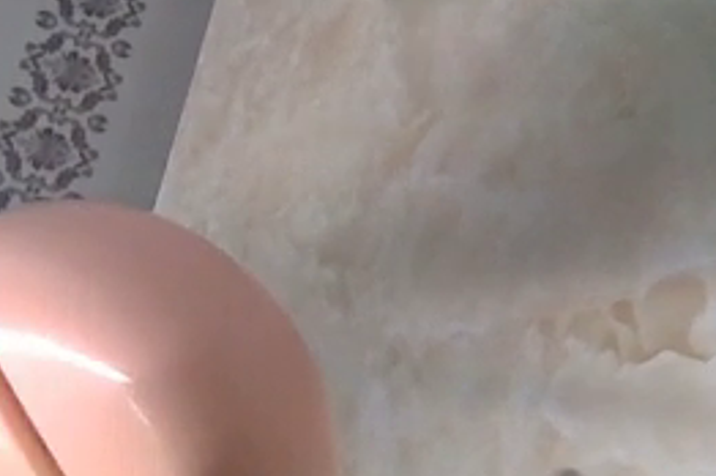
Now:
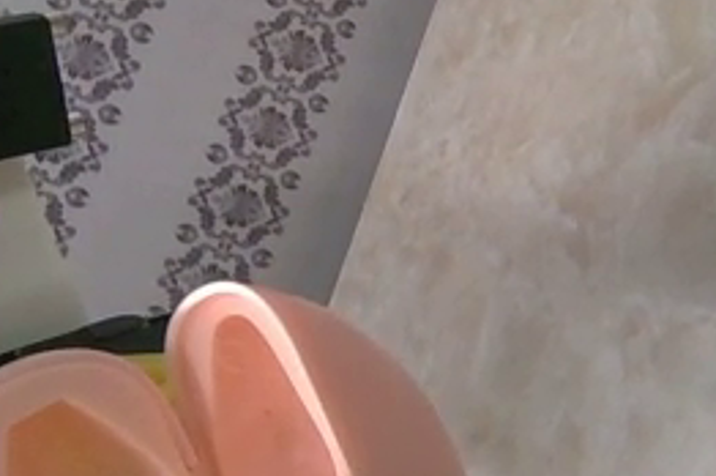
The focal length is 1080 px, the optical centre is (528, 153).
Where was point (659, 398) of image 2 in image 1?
[423, 417]
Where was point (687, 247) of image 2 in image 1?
[437, 273]
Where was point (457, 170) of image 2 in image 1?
[219, 246]
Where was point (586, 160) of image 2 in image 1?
[340, 211]
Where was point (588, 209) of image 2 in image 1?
[346, 256]
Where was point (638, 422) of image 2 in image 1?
[405, 445]
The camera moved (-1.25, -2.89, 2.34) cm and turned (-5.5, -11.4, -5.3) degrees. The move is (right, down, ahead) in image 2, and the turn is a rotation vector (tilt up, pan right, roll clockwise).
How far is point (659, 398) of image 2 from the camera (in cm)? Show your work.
Same point in image 1: (423, 417)
Lens distortion: small
Corrected for the turn = (423, 417) rotated by (5.5, 11.4, 5.3) degrees = (620, 308)
Shift in y = 308 - 398 = -90 px
Pixels from centre = 308 - 153 = 155 px
Depth = (focal length × move down - pixels from centre × move ahead) / shift = (1080 × (-2.89) - 155 × 2.34) / (-90) = (-3121.2 - 362.7) / (-90) = -3483.9 / (-90) = 38.7 cm
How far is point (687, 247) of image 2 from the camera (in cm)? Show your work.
Same point in image 1: (437, 273)
Lens distortion: small
Corrected for the turn = (437, 273) rotated by (5.5, 11.4, 5.3) degrees = (647, 170)
Shift in y = 170 - 247 = -77 px
Pixels from centre = 170 - 153 = 17 px
Depth = (focal length × move down - pixels from centre × move ahead) / shift = (1080 × (-2.89) - 17 × 2.34) / (-77) = (-3121.2 - 39.78) / (-77) = -3160.98 / (-77) = 41.1 cm
